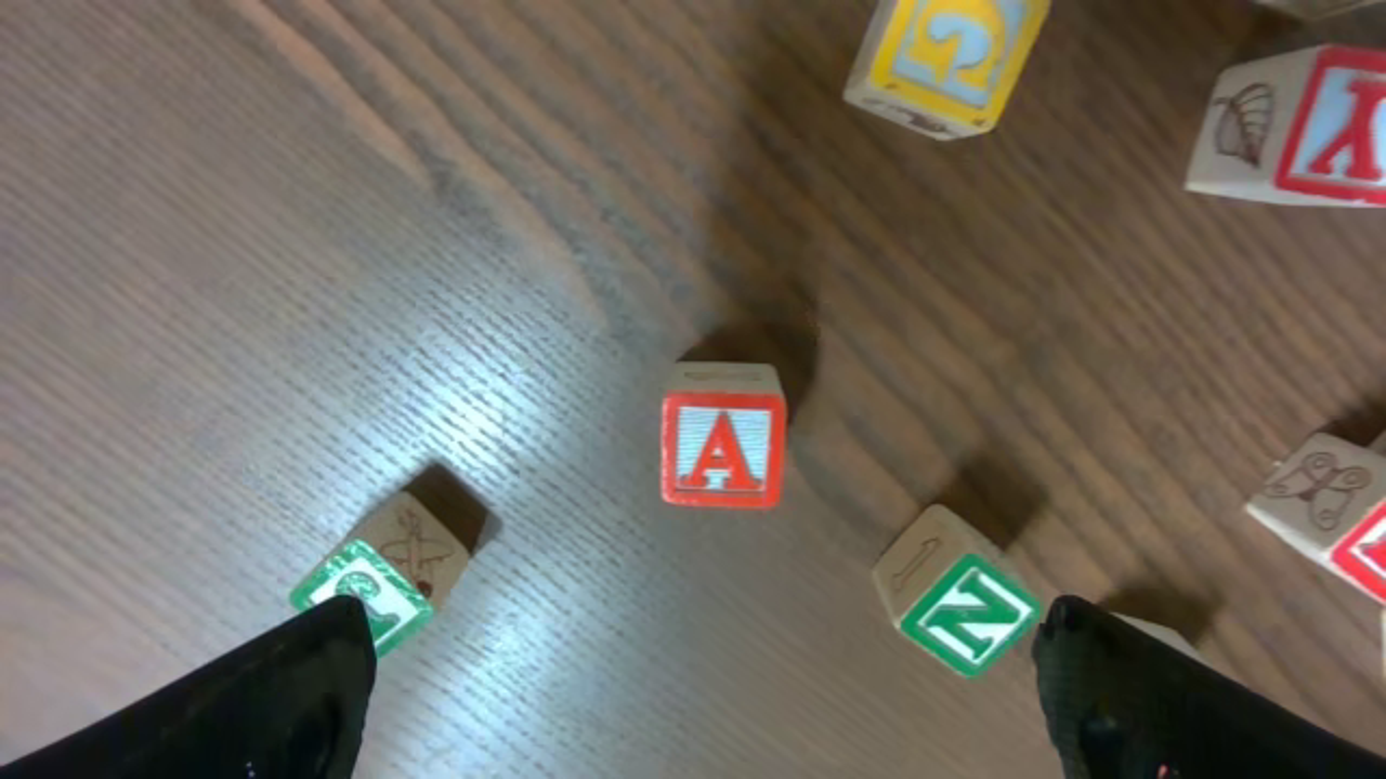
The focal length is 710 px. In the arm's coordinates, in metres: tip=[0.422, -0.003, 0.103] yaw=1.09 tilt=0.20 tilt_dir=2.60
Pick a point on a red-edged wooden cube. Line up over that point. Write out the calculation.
Red-edged wooden cube: at (724, 423)
Going straight down, the gripper lands at: (690, 442)
Offset right in the image: about 0.008 m
Offset up in the image: about 0.006 m
Image right, in the arm's axes = (cos(yaw), sin(yaw)) = (cos(1.09), sin(1.09)) = (0.462, 0.887)
Image up, in the arm's axes = (-sin(yaw), cos(yaw)) = (-0.887, 0.462)
Move = offset right * image right + offset up * image up = 0.008 * (0.462, 0.887) + 0.006 * (-0.887, 0.462) = (-0.002, 0.010) m
Goal = tip + move = (0.422, -0.003) + (-0.002, 0.010) = (0.420, 0.007) m
Length of the move = sqrt((-0.002)^2 + 0.010^2) = 0.010 m
Lined up already (within 0.02 m)? 0.010 < 0.02, so yes
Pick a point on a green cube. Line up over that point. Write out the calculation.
Green cube: at (358, 574)
Going straight down, the gripper lands at: (690, 442)
Offset right in the image: about -0.088 m
Offset up in the image: about -0.040 m
Image right, in the arm's axes = (cos(yaw), sin(yaw)) = (cos(1.09), sin(1.09)) = (0.462, 0.887)
Image up, in the arm's axes = (-sin(yaw), cos(yaw)) = (-0.887, 0.462)
Move = offset right * image right + offset up * image up = -0.088 * (0.462, 0.887) + (-0.040) * (-0.887, 0.462) = (-0.005, -0.097) m
Goal = tip + move = (0.422, -0.003) + (-0.005, -0.097) = (0.417, -0.100) m
Length of the move = sqrt((-0.005)^2 + (-0.097)^2) = 0.097 m
Lined up already (within 0.02 m)? 0.097 >= 0.02, so no
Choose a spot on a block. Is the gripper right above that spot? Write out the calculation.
Block: at (1291, 139)
Going straight down, the gripper lands at: (690, 442)
Offset right in the image: about 0.130 m
Offset up in the image: about 0.072 m
Image right, in the arm's axes = (cos(yaw), sin(yaw)) = (cos(1.09), sin(1.09)) = (0.462, 0.887)
Image up, in the arm's axes = (-sin(yaw), cos(yaw)) = (-0.887, 0.462)
Move = offset right * image right + offset up * image up = 0.130 * (0.462, 0.887) + 0.072 * (-0.887, 0.462) = (-0.004, 0.149) m
Goal = tip + move = (0.422, -0.003) + (-0.004, 0.149) = (0.418, 0.146) m
Length of the move = sqrt((-0.004)^2 + 0.149^2) = 0.149 m
Lined up (within 0.02 m)? 0.149 >= 0.02, so no
